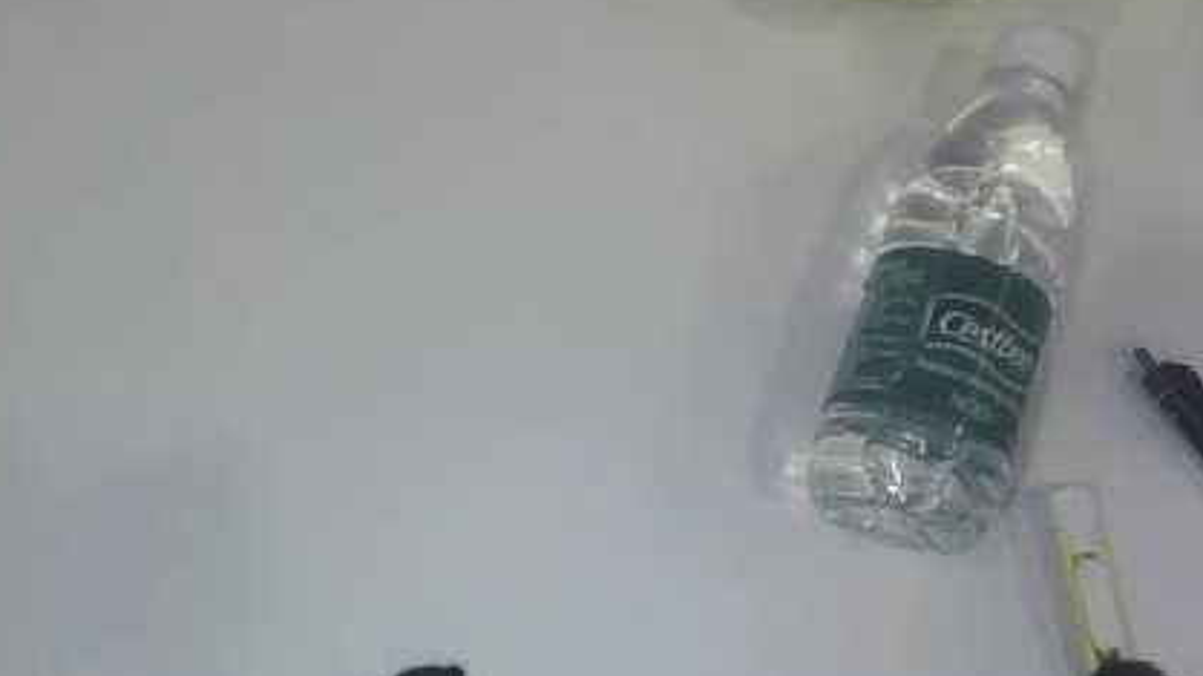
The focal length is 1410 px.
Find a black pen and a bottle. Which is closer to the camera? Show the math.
Black pen: at (1169, 384), depth ≈ 47.0 cm
Bottle: at (928, 404), depth ≈ 42.0 cm
Depths: 42.0 < 47.0
Closer to the camera: bottle
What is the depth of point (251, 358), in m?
0.495
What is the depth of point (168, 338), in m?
0.498
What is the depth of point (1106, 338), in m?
0.485
